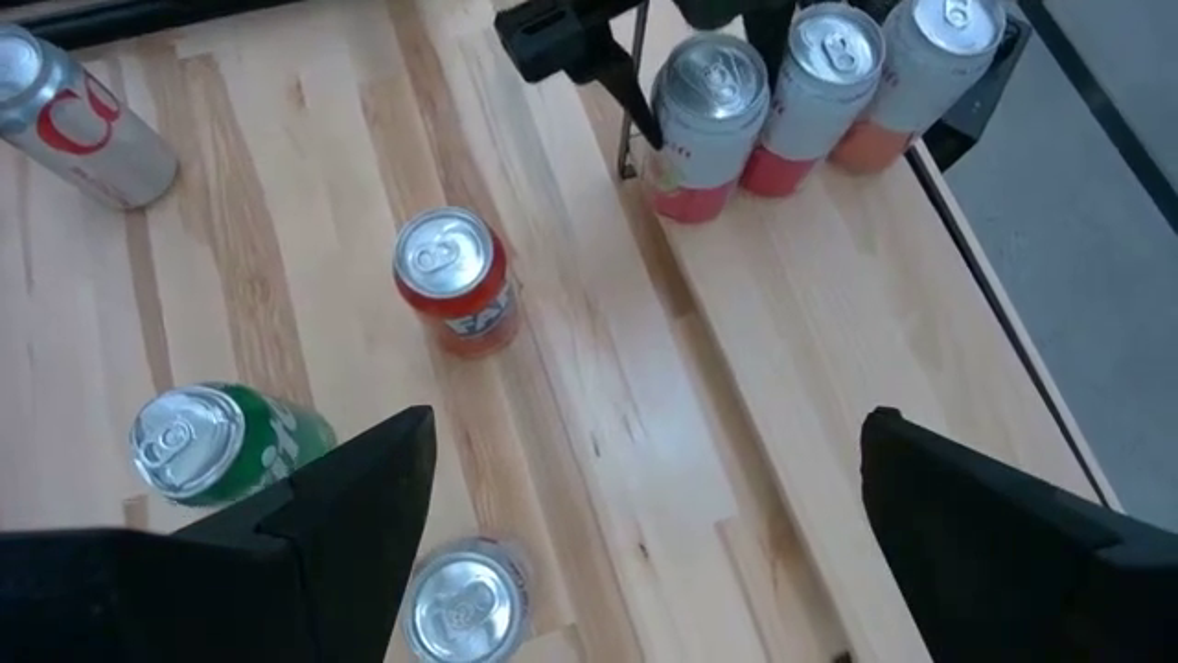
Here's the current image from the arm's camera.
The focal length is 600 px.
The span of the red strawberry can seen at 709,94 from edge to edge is six centimetres.
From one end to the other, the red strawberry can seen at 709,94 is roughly twelve centimetres.
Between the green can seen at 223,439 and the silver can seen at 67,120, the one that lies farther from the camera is the silver can.
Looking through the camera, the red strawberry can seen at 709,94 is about thirty-two centimetres away.
